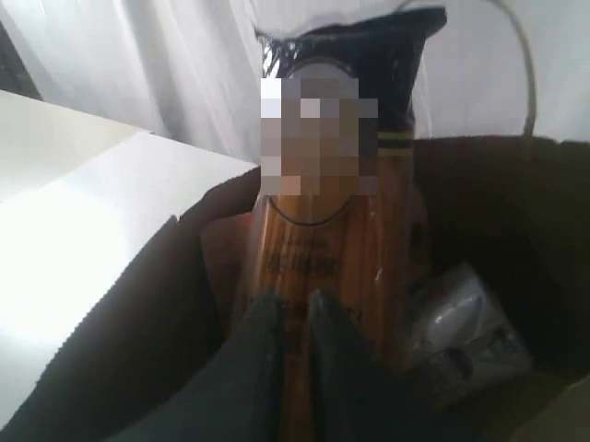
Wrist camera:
[INFO] line length the spaghetti packet located at (x=323, y=193) to the point at (x=24, y=392) (centimetres): 50.6
[INFO] the spaghetti packet located at (x=323, y=193) z distance from camera (centimetres): 20.9
[INFO] the point at (x=24, y=392) distance from lens (centimetres): 52.7
[INFO] true distance the point at (x=282, y=167) to the point at (x=395, y=322) (centimetres): 9.2
[INFO] depth at the point at (x=80, y=157) (centimetres): 109.2
[INFO] the point at (x=366, y=276) observed depth (centimetres): 21.1
[INFO] farther from lens, the point at (x=105, y=26) or the point at (x=395, y=322): point at (x=105, y=26)
[INFO] the point at (x=288, y=133) depth value (centimetres): 21.4
